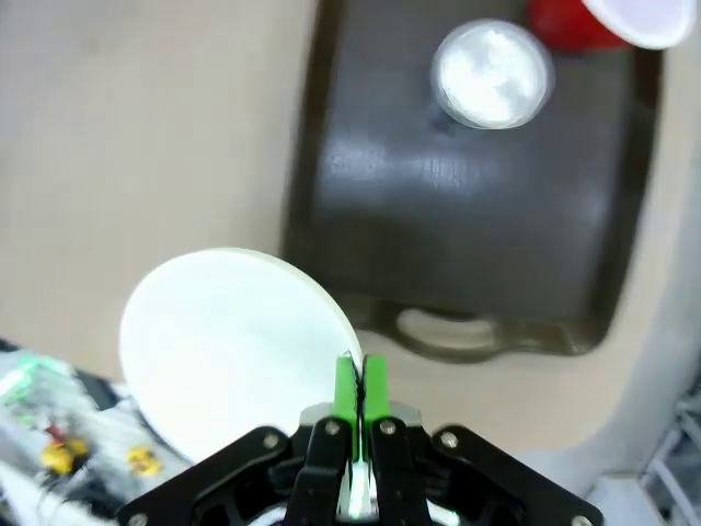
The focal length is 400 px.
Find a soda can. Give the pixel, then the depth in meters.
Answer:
[493,76], 0.163 meters

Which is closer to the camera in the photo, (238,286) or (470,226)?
(238,286)

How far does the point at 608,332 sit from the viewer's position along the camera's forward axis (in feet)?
0.958

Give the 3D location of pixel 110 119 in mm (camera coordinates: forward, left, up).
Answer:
(299, 227, 140)

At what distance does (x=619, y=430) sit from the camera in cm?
144.5

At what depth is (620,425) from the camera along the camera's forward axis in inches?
56.53

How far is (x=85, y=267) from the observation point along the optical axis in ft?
1.133

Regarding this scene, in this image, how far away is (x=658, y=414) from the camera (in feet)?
4.626

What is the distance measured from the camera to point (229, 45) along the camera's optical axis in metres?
0.275

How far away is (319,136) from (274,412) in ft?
0.662

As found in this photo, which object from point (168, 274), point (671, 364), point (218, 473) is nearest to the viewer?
point (218, 473)

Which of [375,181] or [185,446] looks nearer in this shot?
[185,446]

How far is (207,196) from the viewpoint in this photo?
31.4 cm

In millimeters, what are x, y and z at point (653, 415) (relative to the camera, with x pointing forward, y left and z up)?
(1413, -1401, -678)

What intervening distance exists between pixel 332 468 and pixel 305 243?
0.242 meters

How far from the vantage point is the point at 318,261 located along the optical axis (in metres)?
0.321

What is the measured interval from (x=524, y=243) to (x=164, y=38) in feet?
1.153

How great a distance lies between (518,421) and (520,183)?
0.234 meters
